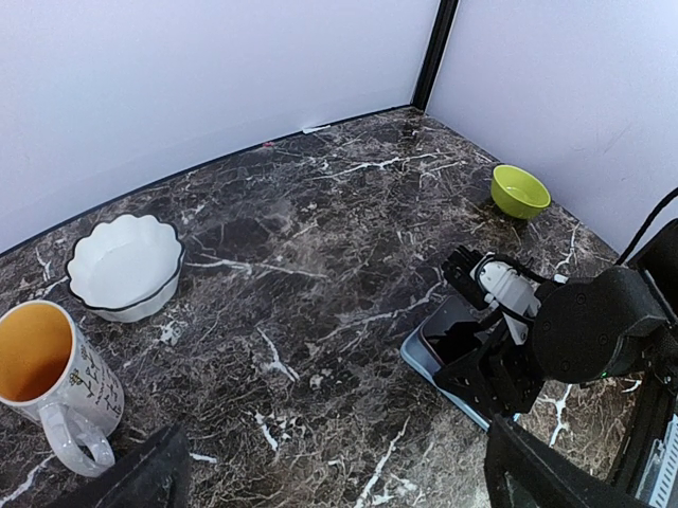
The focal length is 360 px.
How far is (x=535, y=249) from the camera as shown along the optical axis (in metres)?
0.527

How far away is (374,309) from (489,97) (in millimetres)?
623

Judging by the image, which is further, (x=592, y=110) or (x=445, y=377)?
(x=592, y=110)

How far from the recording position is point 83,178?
1.413ft

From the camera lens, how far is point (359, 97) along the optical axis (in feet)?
2.401

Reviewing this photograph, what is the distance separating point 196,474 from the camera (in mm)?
261

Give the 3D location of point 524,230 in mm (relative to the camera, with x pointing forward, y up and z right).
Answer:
(557, 43, 330)

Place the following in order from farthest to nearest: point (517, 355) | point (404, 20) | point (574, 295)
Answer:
point (404, 20) > point (517, 355) > point (574, 295)

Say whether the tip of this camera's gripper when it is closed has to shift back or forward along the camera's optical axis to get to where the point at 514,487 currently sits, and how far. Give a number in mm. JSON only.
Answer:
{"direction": "back", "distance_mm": 18}

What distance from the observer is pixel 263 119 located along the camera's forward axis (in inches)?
23.64

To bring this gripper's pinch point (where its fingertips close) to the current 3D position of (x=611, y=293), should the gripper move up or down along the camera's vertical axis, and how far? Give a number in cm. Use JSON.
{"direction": "up", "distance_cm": 3.4}

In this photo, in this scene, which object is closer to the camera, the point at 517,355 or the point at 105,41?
the point at 517,355

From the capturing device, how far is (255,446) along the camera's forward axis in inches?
11.38

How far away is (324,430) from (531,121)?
73.8 cm

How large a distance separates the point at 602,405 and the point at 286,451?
392 millimetres

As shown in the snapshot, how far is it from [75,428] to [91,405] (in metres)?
0.027

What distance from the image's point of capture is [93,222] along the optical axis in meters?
0.430

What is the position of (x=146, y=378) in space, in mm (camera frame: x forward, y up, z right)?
(312, -120, -180)

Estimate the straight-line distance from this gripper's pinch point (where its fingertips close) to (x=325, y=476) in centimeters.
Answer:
23.3

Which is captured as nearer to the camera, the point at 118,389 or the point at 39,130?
the point at 118,389

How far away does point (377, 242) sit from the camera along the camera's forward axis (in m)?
0.482

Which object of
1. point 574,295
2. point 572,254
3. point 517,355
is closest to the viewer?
point 574,295

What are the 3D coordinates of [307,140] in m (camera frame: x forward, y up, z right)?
(0.634, 0.208, -0.041)

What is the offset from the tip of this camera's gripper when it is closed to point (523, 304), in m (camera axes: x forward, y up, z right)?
(0.160, 0.016, 0.147)

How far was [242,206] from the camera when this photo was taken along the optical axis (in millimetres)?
491

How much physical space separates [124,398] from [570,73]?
88.9 centimetres

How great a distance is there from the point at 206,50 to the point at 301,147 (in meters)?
0.236
